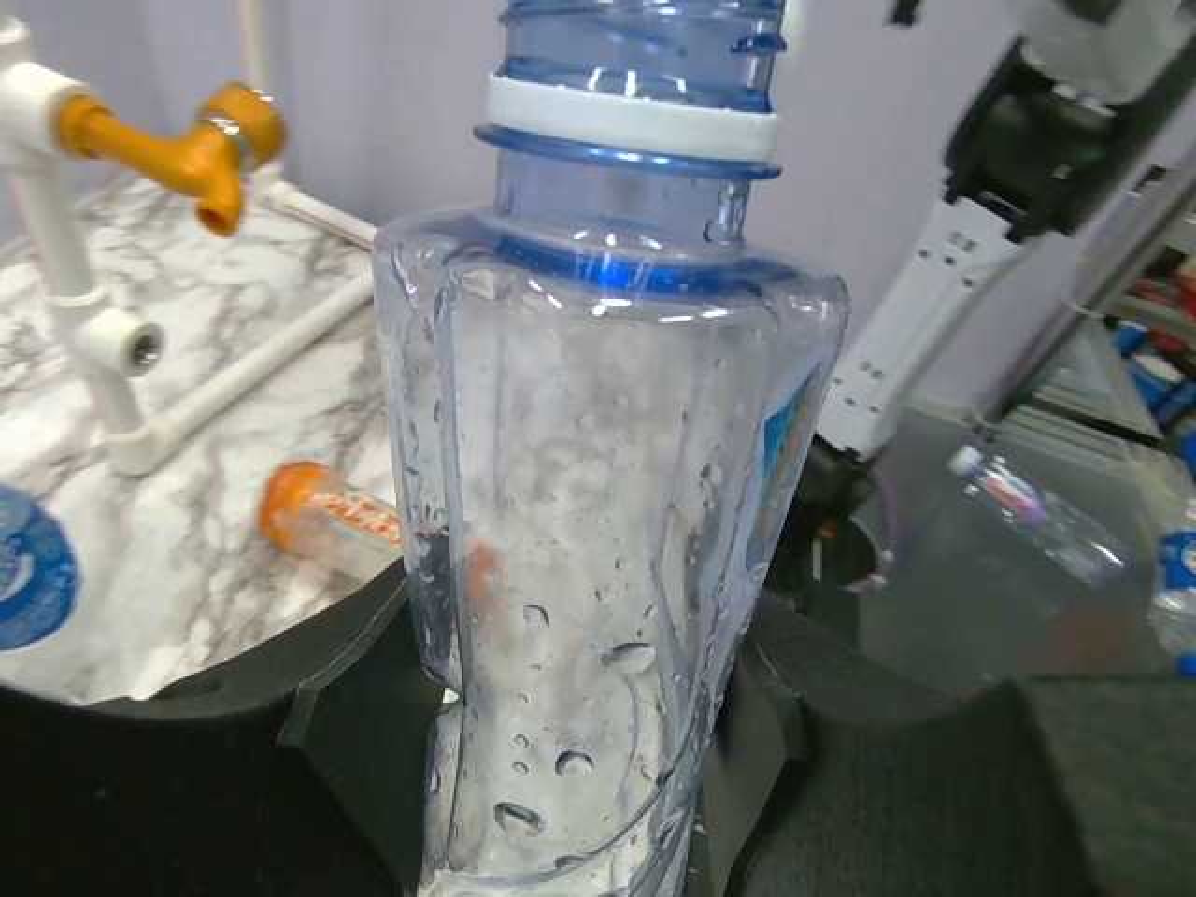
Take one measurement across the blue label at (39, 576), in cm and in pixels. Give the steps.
Actual size ≈ 6.8 cm
Opposite edges: (39, 509), (39, 640)
Size in pixels = 640 - 509 = 131 px
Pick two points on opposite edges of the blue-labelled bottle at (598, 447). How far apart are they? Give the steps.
Actual size ≈ 4.5 cm
Opposite edges: (395, 452), (808, 442)
Size in pixels = √((808 - 395)² + (452 - 442)²) = 413 px
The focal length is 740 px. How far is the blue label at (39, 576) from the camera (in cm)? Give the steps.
Depth = focal length × actual size / size in pixels = 740 × 6.8 / 131 = 38.4 cm
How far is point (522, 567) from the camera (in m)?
0.08
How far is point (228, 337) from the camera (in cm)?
68.8
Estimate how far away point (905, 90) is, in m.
0.67
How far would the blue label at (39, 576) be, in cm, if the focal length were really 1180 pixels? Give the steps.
Depth = focal length × actual size / size in pixels = 1180 × 6.8 / 131 = 61.3 cm
